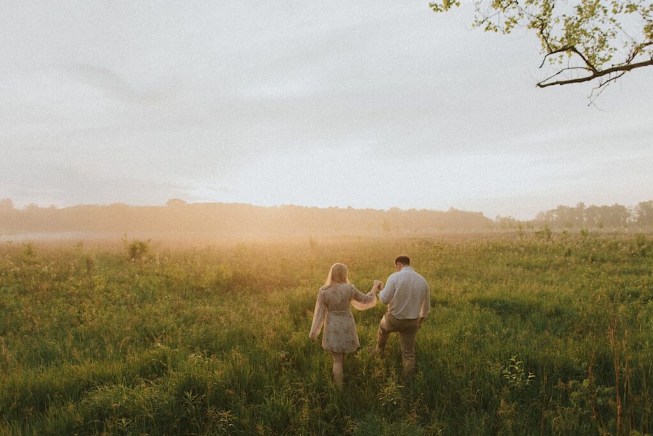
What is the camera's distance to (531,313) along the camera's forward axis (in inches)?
374

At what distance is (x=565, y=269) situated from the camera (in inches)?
652

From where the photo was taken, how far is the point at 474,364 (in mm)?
5797

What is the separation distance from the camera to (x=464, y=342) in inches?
267

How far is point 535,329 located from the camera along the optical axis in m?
8.09

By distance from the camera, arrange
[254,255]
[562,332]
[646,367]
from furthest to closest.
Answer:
1. [254,255]
2. [562,332]
3. [646,367]

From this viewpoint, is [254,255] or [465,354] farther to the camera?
[254,255]

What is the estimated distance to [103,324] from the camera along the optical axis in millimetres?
9164

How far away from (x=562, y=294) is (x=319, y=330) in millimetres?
9970

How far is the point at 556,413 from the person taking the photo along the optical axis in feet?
15.1

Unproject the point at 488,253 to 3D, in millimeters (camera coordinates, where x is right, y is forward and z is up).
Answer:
(11915, 23812, -2575)

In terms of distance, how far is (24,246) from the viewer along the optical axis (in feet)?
65.4

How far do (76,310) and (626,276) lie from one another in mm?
21610

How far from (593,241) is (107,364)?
1383 inches

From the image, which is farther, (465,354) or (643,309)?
(643,309)

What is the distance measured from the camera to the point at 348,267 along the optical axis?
1748 cm

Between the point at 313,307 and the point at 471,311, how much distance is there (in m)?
4.76

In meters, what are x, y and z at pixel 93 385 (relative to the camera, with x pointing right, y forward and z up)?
(-4.10, 5.70, -2.94)

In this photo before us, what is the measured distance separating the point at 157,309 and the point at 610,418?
1103cm

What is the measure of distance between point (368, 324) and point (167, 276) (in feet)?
34.7

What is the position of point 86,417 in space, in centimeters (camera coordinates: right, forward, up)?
(-345, 466, -287)

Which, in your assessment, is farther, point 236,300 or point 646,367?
point 236,300

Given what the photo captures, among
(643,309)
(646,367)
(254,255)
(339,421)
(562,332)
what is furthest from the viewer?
(254,255)
